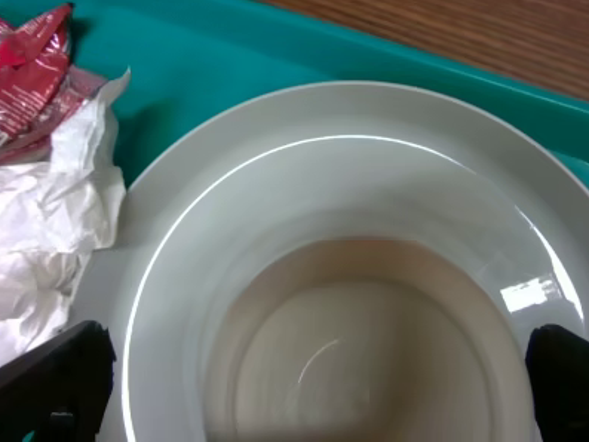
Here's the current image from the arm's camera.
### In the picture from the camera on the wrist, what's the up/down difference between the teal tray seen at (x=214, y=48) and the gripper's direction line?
0.035 metres up.

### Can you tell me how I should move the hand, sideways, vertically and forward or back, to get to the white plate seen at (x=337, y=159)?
0.007 metres right; 0.001 metres up; 0.094 metres forward.

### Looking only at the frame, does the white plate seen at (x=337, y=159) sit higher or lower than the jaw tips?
Higher.

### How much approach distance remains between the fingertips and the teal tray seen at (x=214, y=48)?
About 0.135 metres.

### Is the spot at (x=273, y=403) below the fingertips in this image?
Yes.

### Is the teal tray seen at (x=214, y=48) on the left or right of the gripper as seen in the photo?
Left.

